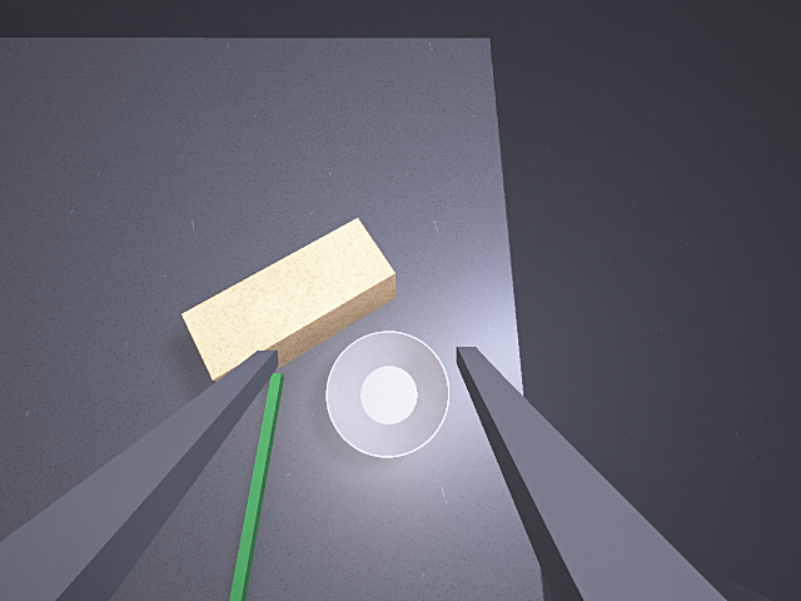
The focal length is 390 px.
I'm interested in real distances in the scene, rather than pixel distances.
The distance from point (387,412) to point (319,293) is 6.2 in.
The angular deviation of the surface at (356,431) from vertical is 39°.
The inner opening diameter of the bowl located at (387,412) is 5.1 in.
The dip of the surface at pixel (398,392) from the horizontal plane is 0°.
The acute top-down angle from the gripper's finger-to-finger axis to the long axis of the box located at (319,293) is 31°.
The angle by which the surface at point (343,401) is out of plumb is 39°.
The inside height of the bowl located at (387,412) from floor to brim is 1.6 in.
